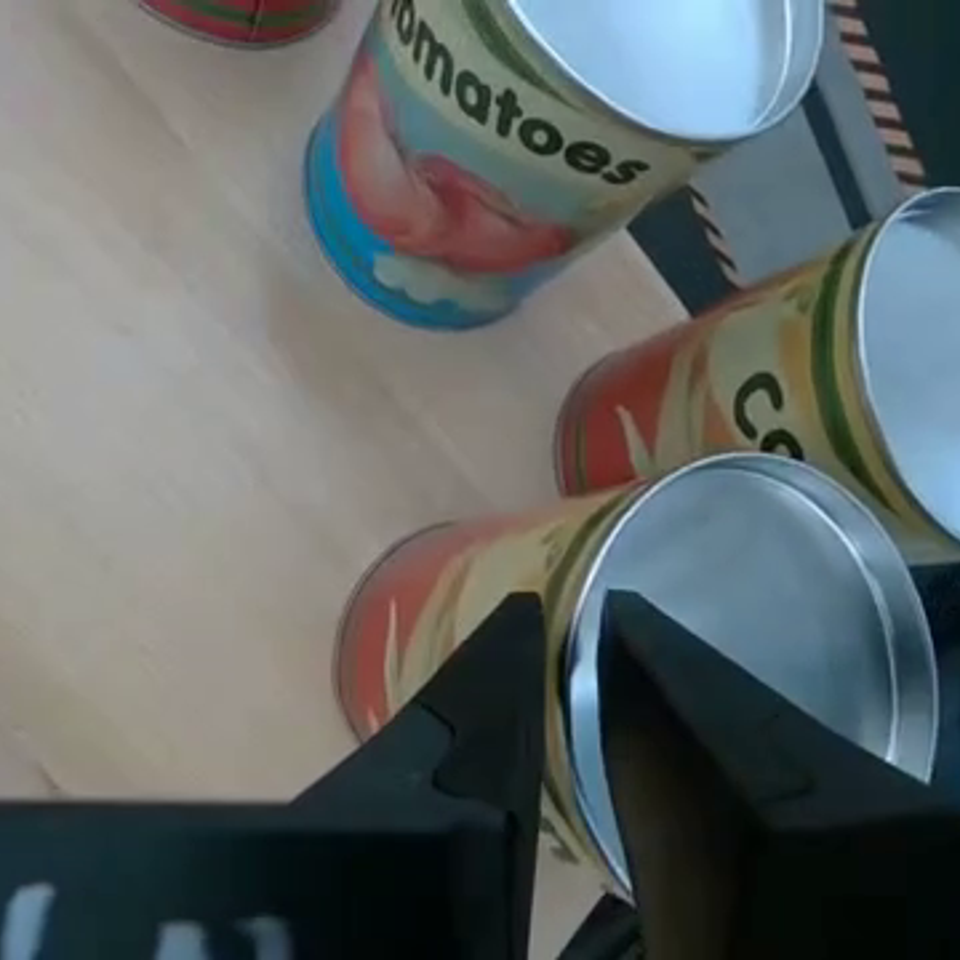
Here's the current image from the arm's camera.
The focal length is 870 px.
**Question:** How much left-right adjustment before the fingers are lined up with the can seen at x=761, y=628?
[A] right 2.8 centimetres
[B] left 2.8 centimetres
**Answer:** A

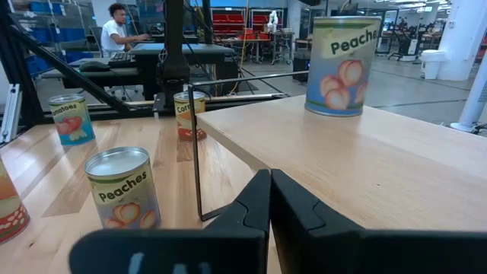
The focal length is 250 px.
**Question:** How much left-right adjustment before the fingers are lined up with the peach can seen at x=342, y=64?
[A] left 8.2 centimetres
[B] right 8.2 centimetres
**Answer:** B

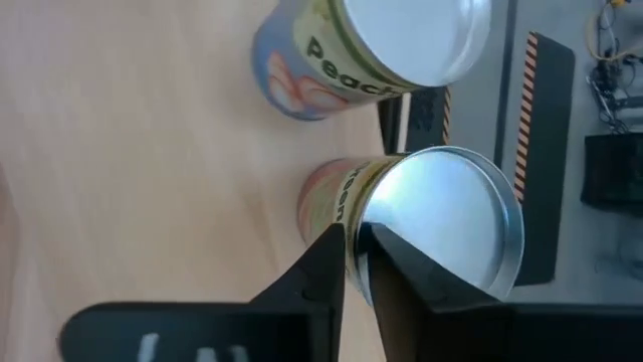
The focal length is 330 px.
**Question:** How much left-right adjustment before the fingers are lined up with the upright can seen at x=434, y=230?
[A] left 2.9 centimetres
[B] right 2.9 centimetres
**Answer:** B

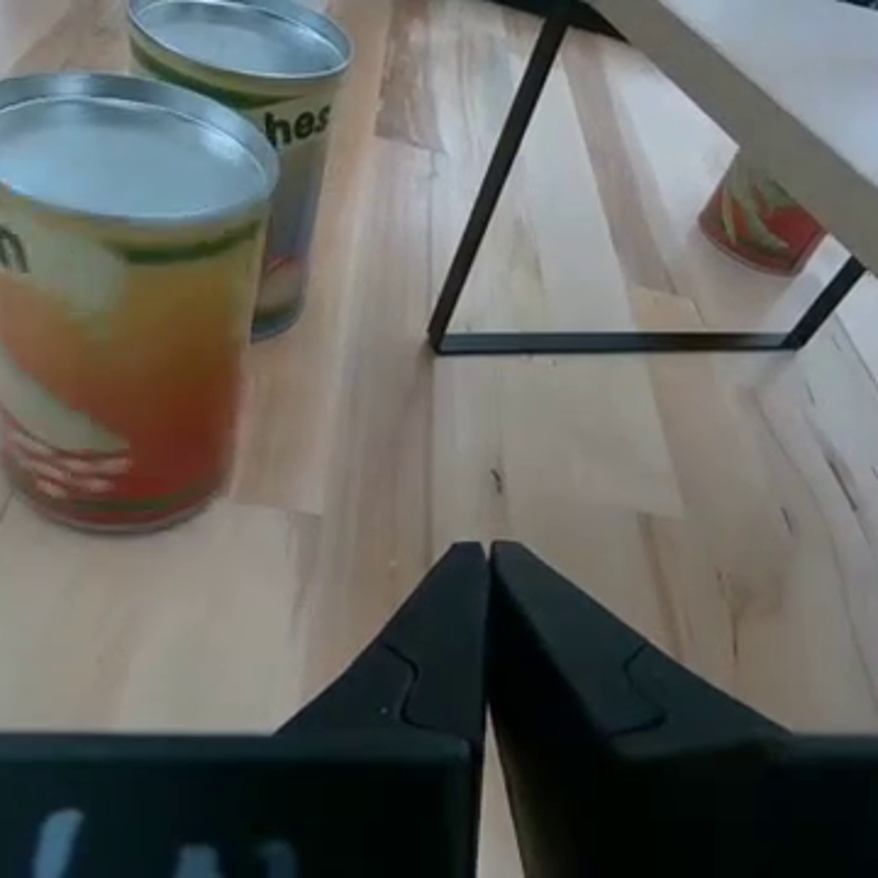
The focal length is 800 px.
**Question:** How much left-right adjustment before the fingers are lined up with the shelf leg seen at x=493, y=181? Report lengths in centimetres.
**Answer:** Right 1.5 centimetres

